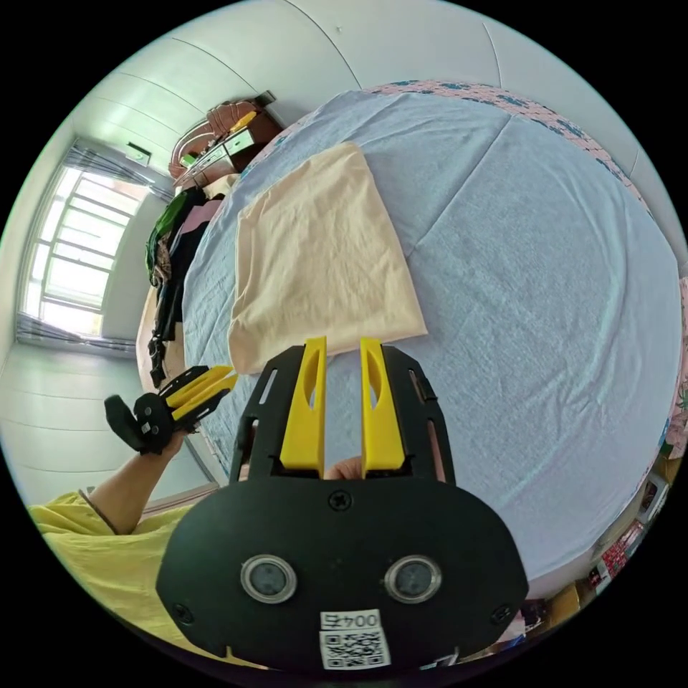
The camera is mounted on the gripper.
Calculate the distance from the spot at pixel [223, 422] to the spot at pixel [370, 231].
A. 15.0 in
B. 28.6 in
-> A
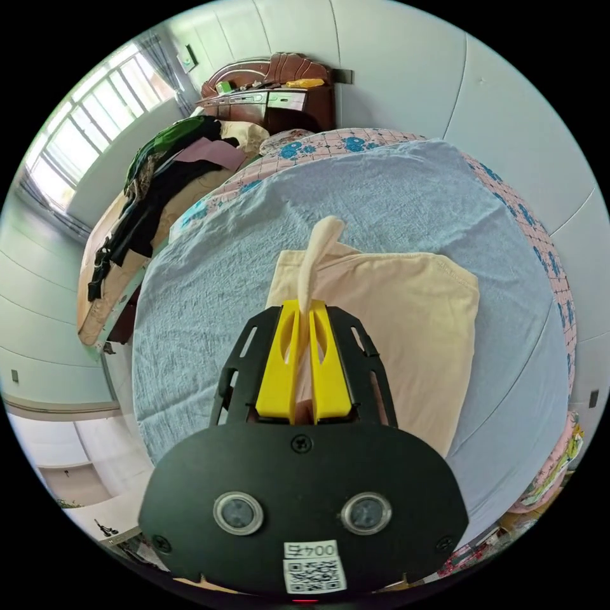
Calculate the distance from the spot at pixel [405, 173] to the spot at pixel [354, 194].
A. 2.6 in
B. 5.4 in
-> B
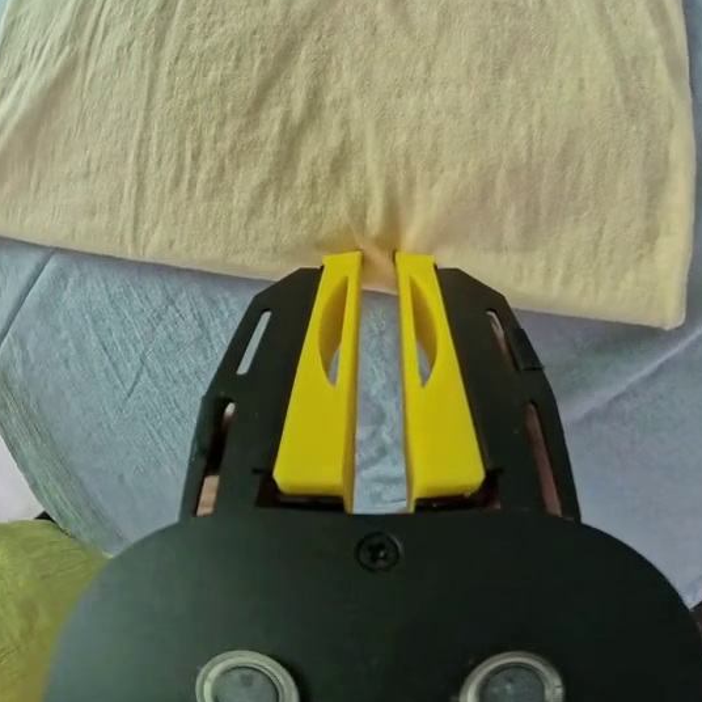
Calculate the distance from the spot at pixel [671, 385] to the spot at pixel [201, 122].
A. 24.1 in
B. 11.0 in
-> B
